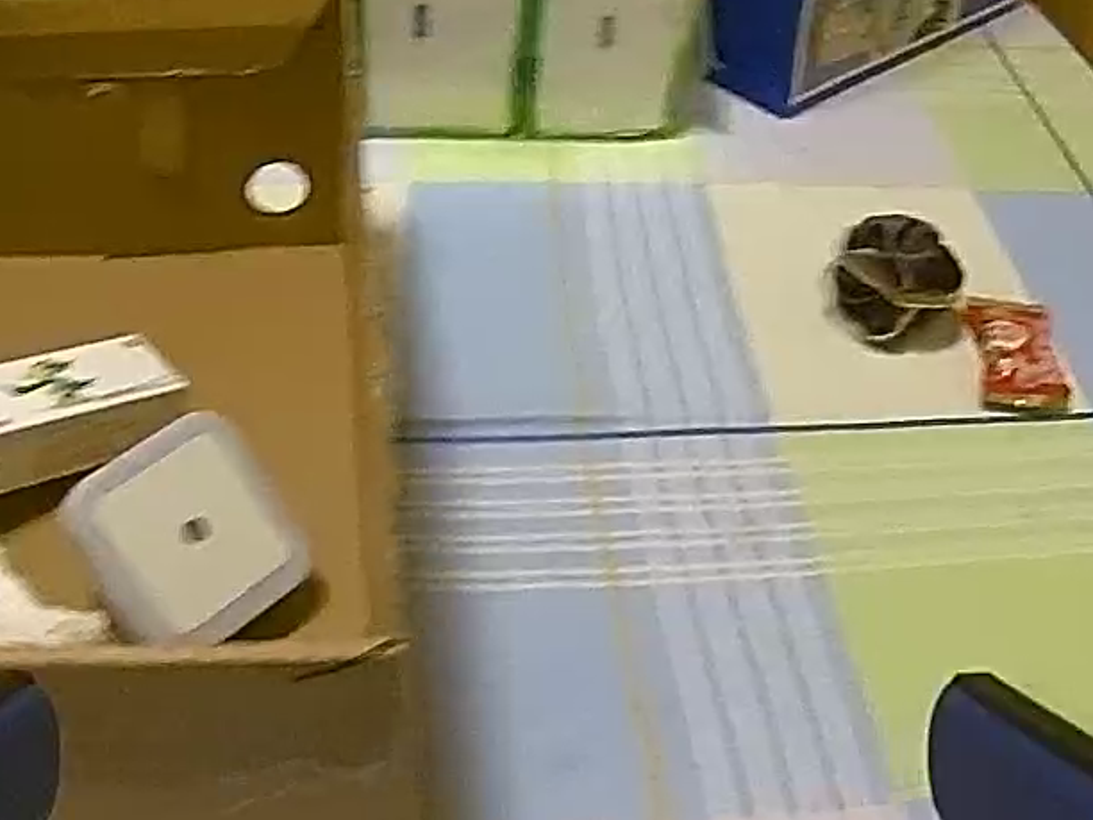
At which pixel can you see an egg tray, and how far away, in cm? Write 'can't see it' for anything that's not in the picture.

can't see it

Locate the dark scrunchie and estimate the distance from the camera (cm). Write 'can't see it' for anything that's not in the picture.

895,279, 56 centimetres

